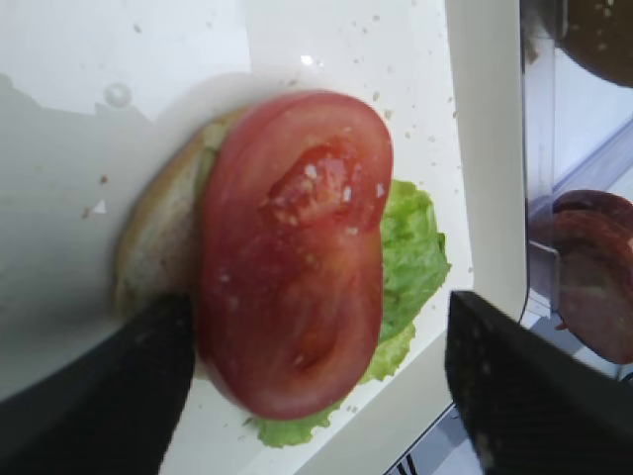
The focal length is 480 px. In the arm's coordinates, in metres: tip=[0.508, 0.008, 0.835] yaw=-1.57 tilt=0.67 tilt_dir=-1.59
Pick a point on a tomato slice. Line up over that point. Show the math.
Tomato slice: pixel (298, 252)
Where the gripper would land: (290, 304)
Error right in the picture ≈ 0.006 m
Error up in the picture ≈ 0.012 m
Picture right, in the arm's axes = (cos(yaw), sin(yaw)) = (cos(-1.57), sin(-1.57)) = (0.001, -1.000)
Picture up, in the arm's axes = (-sin(yaw), cos(yaw)) = (1.000, 0.001)
Move = error right * picture right + error up * picture up = 0.006 * (0.001, -1.000) + 0.012 * (1.000, 0.001) = (0.012, -0.006) m
Goal = tip + move = (0.508, 0.008) + (0.012, -0.006) = (0.520, 0.002) m
Distance to move = sqrt(0.012^2 + (-0.006)^2) = 0.013 m
Lined up already (within 0.02 m)? 0.013 < 0.02, so yes
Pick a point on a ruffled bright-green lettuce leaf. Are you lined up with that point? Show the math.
Ruffled bright-green lettuce leaf: pixel (410, 252)
Where the gripper would land: (290, 304)
Error right in the picture ≈ 0.055 m
Error up in the picture ≈ -0.004 m
Picture right, in the arm's axes = (cos(yaw), sin(yaw)) = (cos(-1.57), sin(-1.57)) = (0.001, -1.000)
Picture up, in the arm's axes = (-sin(yaw), cos(yaw)) = (1.000, 0.001)
Move = error right * picture right + error up * picture up = 0.055 * (0.001, -1.000) + (-0.004) * (1.000, 0.001) = (-0.004, -0.055) m
Goal = tip + move = (0.508, 0.008) + (-0.004, -0.055) = (0.504, -0.047) m
Distance to move = sqrt((-0.004)^2 + (-0.055)^2) = 0.055 m
Lined up (within 0.02 m)? 0.055 >= 0.02, so no
